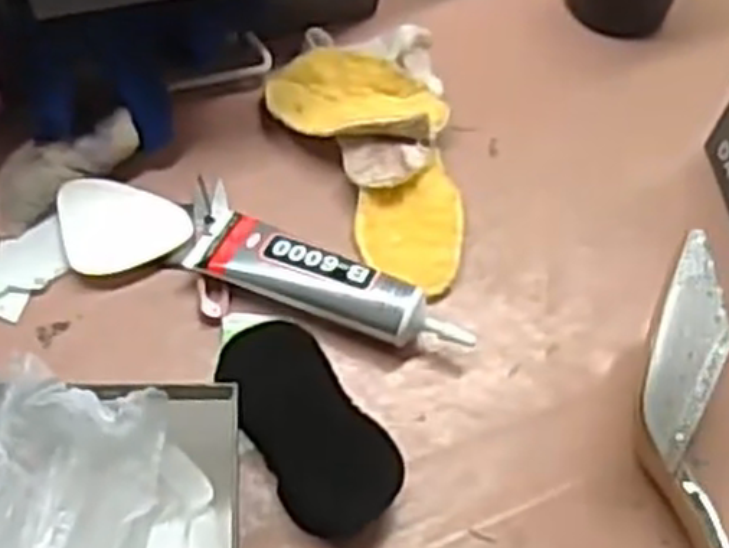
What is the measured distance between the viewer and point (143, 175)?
0.683 metres

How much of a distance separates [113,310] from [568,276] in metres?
0.285

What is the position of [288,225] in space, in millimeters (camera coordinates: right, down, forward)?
(-49, -30, 681)

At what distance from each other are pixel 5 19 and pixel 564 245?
1.219 ft

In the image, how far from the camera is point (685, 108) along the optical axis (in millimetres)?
772

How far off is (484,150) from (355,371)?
19.1 centimetres

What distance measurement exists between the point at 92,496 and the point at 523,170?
1.203 feet

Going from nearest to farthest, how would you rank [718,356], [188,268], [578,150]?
[718,356]
[188,268]
[578,150]

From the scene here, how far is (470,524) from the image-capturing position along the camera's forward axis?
1.941 ft

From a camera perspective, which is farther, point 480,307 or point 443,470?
point 480,307

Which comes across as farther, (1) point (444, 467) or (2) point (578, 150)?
(2) point (578, 150)

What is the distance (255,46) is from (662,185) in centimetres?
28.8

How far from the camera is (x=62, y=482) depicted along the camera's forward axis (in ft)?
1.661

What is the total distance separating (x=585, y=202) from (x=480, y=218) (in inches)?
2.82

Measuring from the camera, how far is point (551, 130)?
74.9 centimetres

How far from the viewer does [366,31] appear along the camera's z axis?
31.03 inches

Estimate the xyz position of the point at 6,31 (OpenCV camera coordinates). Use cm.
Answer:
(-21.5, -14.6, 63.6)

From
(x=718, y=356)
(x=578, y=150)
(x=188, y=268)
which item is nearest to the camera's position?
(x=718, y=356)

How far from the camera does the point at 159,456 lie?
0.520m

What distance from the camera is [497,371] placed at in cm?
64.4

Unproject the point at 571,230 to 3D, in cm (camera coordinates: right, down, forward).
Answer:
(13.3, -2.7, 70.2)

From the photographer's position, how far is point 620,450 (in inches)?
24.44

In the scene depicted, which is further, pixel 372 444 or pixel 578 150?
pixel 578 150
